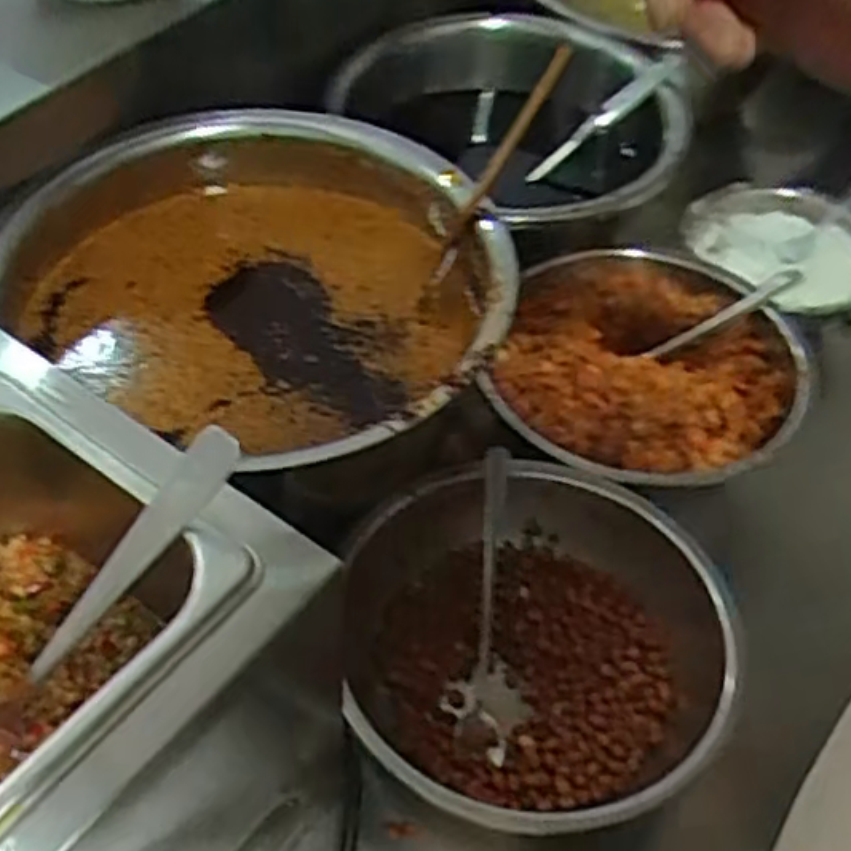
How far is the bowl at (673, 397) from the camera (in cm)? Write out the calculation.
Edges: (477, 374), (812, 374)
True span ≈ 21.7 cm
Apparent span = 812 - 477 = 335 px
Focal length ≈ 970 px
Depth = focal length × true span / apparent span = 970 × 21.7 / 335 = 62.8 cm
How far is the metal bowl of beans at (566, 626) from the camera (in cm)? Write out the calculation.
Edges: (342, 644), (740, 642)
True span ≈ 21.8 cm
Apparent span = √((740 - 342)² + (644 - 642)²) = 398 px
Depth = focal length × true span / apparent span = 970 × 21.8 / 398 = 53.1 cm
